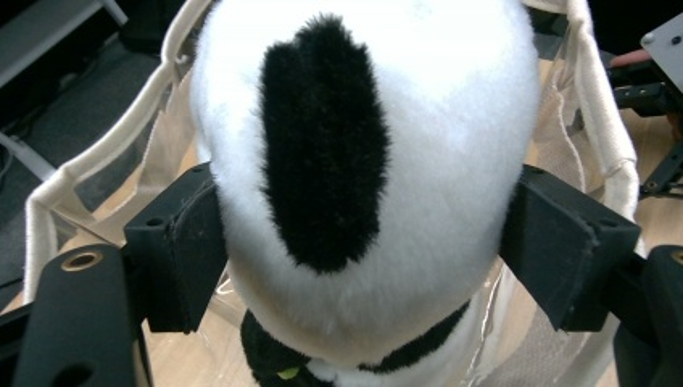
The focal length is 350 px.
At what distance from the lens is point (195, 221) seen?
7.9 centimetres

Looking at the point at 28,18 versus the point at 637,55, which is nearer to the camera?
the point at 637,55

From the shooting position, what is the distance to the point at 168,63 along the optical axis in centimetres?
17.6

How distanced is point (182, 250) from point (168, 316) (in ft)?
0.049

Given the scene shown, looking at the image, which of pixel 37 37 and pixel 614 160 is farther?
pixel 37 37

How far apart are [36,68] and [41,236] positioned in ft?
6.747

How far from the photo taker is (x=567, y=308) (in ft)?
0.243

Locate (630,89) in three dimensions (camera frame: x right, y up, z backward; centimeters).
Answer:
(23.7, 8.4, -28.2)

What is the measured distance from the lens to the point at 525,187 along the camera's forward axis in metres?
0.086

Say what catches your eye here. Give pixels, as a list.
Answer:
- white-and-black plush panda toy (363, 162)

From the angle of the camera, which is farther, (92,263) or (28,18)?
(28,18)

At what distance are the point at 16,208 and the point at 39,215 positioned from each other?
165.7 cm

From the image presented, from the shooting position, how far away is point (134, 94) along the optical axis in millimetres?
1559

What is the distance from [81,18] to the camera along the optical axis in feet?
4.963

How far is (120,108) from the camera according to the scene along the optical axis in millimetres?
1526

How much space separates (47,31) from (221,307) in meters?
1.753

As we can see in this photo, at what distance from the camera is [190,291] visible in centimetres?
7.7

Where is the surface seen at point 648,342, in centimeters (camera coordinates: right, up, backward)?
(5.7, -2.8, -6.4)
